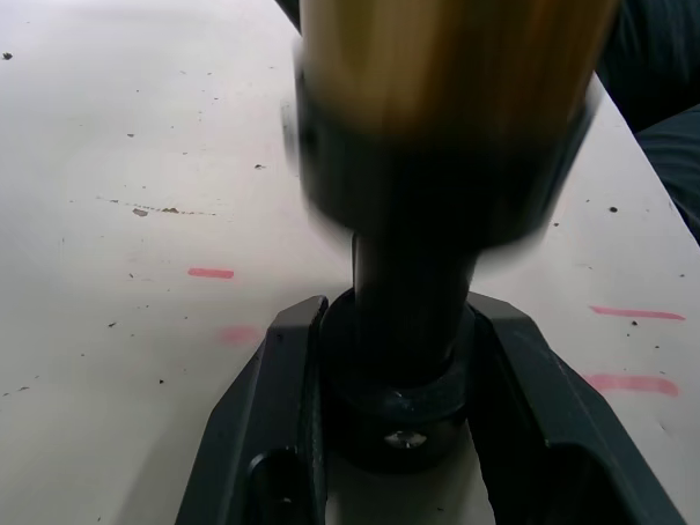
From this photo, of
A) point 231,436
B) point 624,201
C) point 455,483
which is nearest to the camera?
point 231,436

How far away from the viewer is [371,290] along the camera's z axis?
64mm

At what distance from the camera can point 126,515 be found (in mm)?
79

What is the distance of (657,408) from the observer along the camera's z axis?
0.10 m

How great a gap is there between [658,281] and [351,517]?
10.3 cm

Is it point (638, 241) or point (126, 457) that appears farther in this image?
point (638, 241)

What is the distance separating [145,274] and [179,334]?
0.070ft

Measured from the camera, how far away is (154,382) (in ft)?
0.31

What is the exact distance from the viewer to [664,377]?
0.10 m

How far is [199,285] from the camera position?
4.46 inches

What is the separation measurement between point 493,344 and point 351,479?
0.04 m

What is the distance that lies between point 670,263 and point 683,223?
0.072 feet

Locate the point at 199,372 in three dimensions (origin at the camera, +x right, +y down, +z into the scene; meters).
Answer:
(-0.032, 0.024, 0.098)

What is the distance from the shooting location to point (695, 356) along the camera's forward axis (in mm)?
110

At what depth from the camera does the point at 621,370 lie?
0.349ft

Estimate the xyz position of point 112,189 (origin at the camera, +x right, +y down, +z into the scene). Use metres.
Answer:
(-0.069, -0.021, 0.132)

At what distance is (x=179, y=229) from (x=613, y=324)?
115mm

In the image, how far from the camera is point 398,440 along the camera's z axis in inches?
2.89

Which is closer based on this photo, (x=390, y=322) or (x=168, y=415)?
(x=390, y=322)

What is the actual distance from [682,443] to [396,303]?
0.257 feet

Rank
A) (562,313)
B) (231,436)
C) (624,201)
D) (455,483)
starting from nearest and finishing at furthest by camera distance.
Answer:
(231,436) → (455,483) → (562,313) → (624,201)

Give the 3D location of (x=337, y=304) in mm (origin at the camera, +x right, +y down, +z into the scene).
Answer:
(-2, 8, 82)

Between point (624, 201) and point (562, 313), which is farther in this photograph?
point (624, 201)
